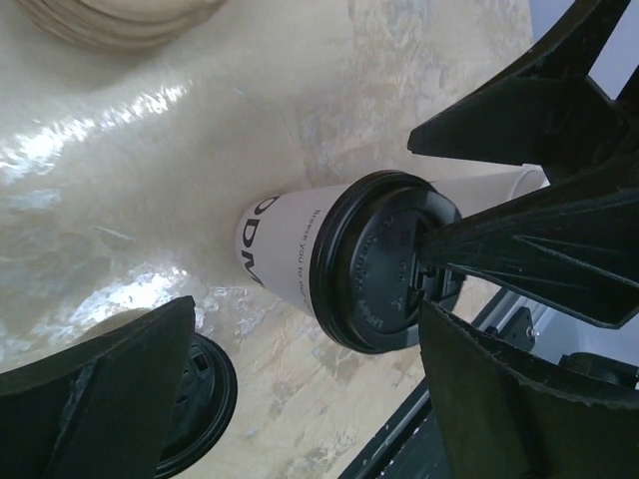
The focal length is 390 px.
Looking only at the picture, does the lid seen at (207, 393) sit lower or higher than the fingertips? In the picture, the lid seen at (207, 393) appears lower than the fingertips.
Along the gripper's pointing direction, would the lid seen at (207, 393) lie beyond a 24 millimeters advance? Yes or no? no
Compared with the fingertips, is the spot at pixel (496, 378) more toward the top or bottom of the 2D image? The spot at pixel (496, 378) is nearer the bottom of the 2D image than the fingertips.
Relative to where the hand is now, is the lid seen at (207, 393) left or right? To center on the lid seen at (207, 393), the arm must translate left.
